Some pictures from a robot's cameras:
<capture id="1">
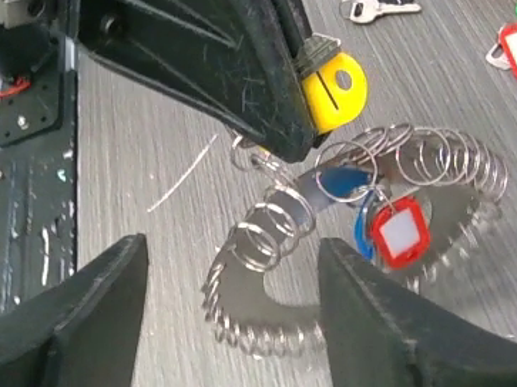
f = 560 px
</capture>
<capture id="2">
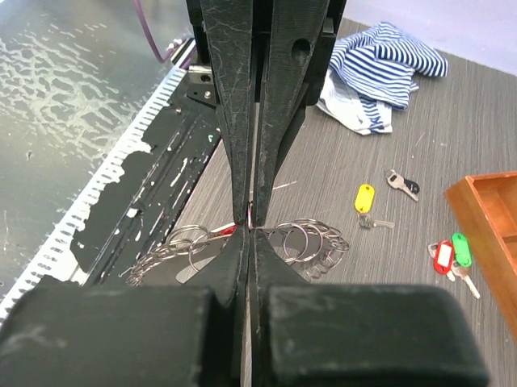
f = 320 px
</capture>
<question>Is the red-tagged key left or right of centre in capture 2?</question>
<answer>Right.</answer>
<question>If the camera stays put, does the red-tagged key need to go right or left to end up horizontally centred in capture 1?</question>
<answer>Left.</answer>
